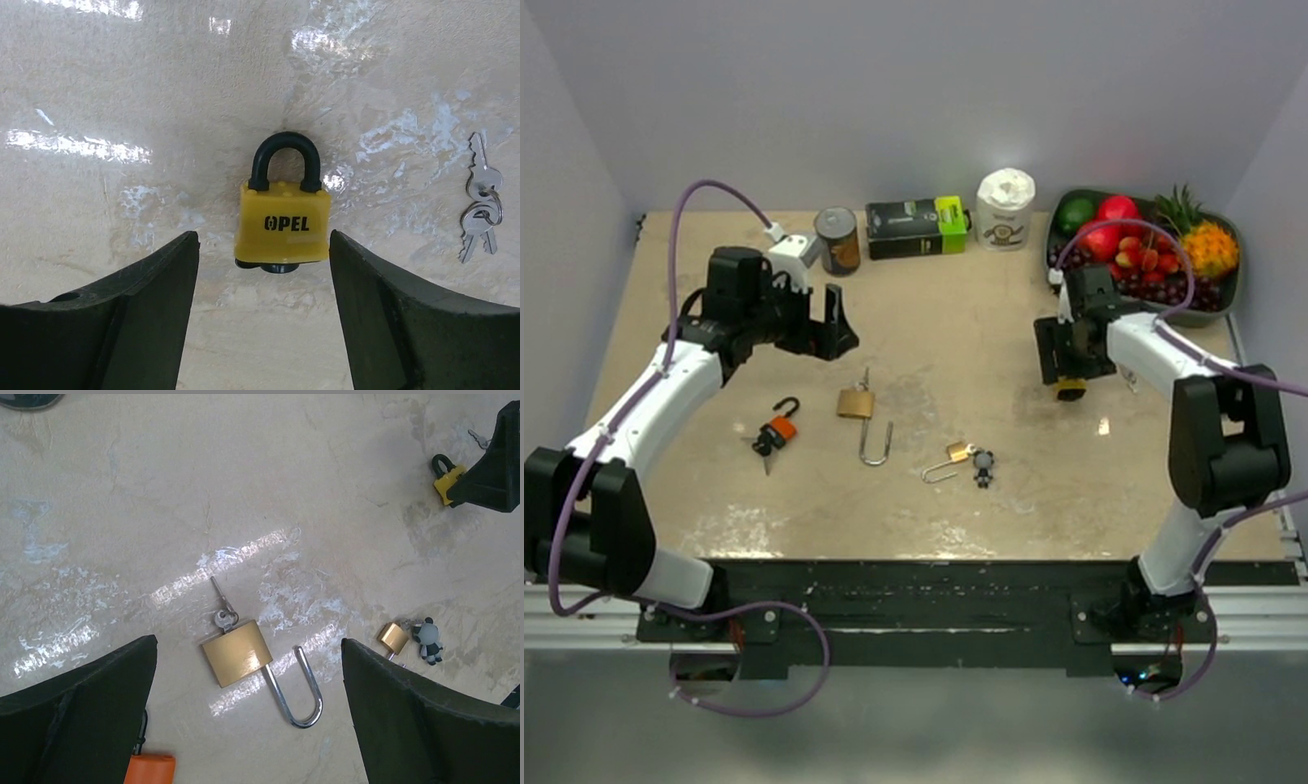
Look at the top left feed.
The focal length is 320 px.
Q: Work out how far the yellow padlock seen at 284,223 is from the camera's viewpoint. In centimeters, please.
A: Relative to the camera, the yellow padlock seen at 284,223 sits at a depth of 15.1 cm.
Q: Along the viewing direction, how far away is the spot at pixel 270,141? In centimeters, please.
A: The camera sees the spot at pixel 270,141 at a depth of 15.1 cm.
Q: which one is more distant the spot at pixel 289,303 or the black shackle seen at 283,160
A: In this photo, of the spot at pixel 289,303 and the black shackle seen at 283,160, the more distant one is the spot at pixel 289,303.
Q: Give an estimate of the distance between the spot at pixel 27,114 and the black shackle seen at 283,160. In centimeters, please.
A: The Euclidean distance from the spot at pixel 27,114 to the black shackle seen at 283,160 measures 12.9 cm.
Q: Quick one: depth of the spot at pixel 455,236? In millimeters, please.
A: The spot at pixel 455,236 sits 190 mm from the camera.
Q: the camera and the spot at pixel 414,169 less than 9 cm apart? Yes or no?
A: No.
